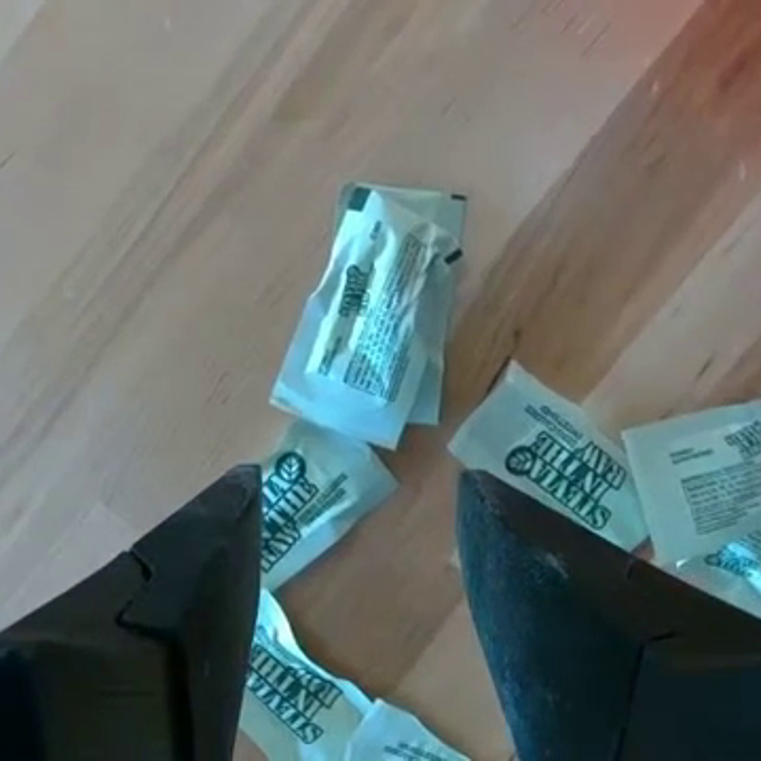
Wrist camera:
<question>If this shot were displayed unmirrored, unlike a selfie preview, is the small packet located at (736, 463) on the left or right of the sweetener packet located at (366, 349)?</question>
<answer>right</answer>
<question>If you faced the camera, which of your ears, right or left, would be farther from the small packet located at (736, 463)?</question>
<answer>right</answer>
